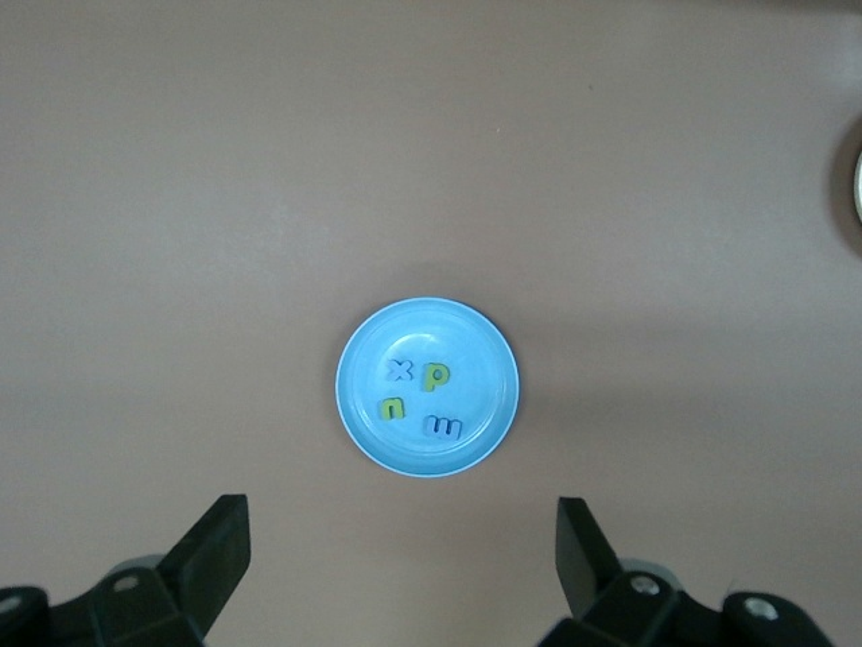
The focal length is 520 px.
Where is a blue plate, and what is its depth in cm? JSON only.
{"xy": [433, 330], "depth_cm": 58.5}
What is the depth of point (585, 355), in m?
0.595
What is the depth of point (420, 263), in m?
0.584
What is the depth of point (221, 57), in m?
0.560
